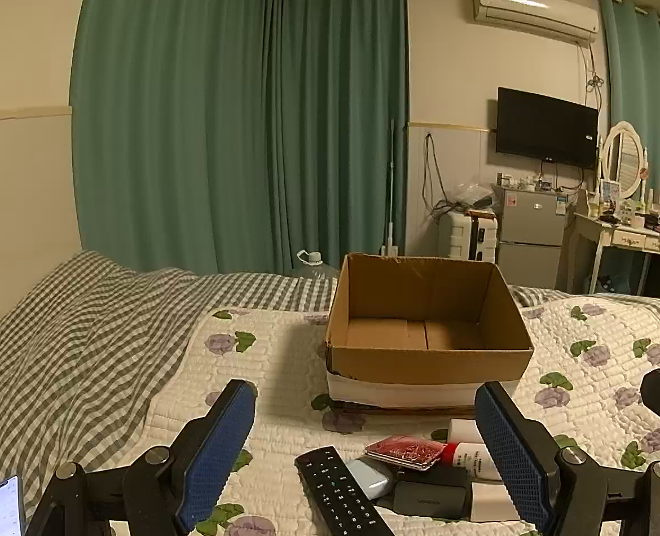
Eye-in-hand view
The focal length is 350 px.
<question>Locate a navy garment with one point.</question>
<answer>Not found</answer>
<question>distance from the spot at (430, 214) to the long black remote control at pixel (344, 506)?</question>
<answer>2.115 metres</answer>
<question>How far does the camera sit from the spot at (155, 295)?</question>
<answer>0.640 metres</answer>
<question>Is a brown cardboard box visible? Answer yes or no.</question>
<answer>Yes</answer>
